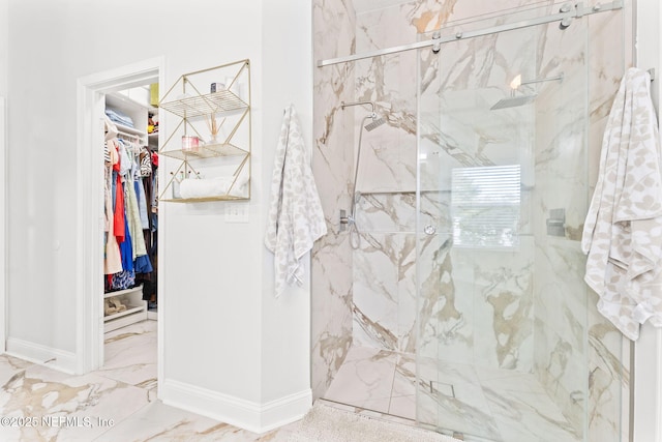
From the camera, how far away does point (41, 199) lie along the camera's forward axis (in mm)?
2275

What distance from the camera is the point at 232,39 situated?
5.32 feet

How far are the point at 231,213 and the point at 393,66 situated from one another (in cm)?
191

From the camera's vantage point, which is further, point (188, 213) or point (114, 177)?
point (114, 177)

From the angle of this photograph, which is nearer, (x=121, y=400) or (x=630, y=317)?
(x=630, y=317)

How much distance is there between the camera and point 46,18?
2.25 metres

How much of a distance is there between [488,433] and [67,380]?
8.65 ft

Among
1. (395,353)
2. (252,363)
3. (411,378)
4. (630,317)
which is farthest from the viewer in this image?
(395,353)

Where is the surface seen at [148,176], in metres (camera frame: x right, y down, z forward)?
(-1.89, -0.46, 3.11)

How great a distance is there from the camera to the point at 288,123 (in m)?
1.60

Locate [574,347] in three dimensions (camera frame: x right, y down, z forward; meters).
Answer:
(1.15, 0.59, 1.41)

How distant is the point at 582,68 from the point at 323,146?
4.37 feet

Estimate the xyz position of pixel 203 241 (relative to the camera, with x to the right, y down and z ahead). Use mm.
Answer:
(-729, 118, 1711)

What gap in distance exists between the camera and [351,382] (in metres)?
2.06

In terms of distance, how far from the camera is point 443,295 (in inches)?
62.7

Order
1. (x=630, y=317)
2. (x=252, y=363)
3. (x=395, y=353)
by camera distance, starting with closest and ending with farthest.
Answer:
(x=630, y=317), (x=252, y=363), (x=395, y=353)

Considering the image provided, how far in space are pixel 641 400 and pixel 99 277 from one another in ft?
10.2

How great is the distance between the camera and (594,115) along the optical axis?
4.52 ft

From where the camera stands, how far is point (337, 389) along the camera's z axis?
1.96 m

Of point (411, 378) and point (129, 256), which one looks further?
point (129, 256)

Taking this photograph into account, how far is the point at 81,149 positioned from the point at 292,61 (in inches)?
63.9

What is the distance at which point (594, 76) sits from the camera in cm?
137

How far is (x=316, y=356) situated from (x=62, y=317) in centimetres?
192
